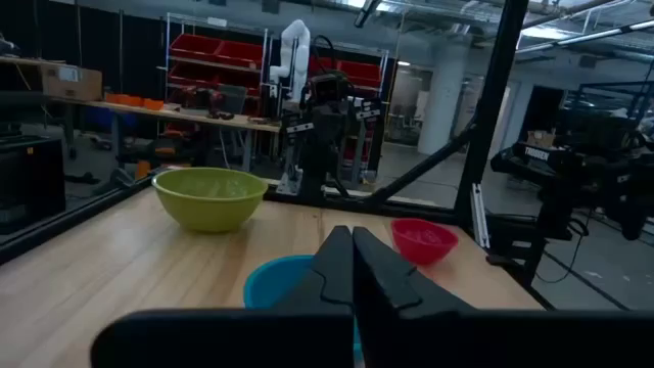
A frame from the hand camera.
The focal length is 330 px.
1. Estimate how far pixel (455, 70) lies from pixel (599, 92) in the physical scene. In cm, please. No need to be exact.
I'd say 211 centimetres.
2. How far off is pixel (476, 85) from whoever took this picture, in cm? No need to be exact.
Its depth is about 501 centimetres.
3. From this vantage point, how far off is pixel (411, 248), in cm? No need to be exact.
I'd say 54 centimetres.
